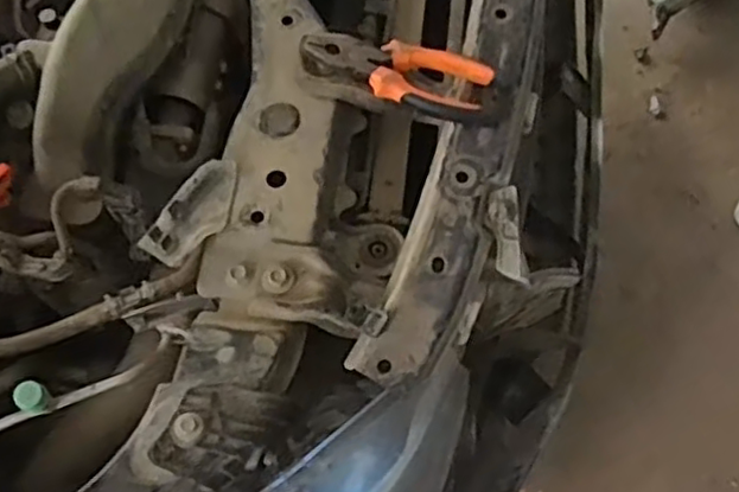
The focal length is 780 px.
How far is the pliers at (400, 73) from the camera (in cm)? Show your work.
Edge pixels: (300, 44), (495, 83)
Actual size parallel to the image plane ≈ 15.3 cm
Size in pixels = sqrt((495 - 300)^2 + (83 - 44)^2) = 199 px
Depth = focal length * actual size / size in pixels = 780 * 15.3 / 199 = 60.0 cm
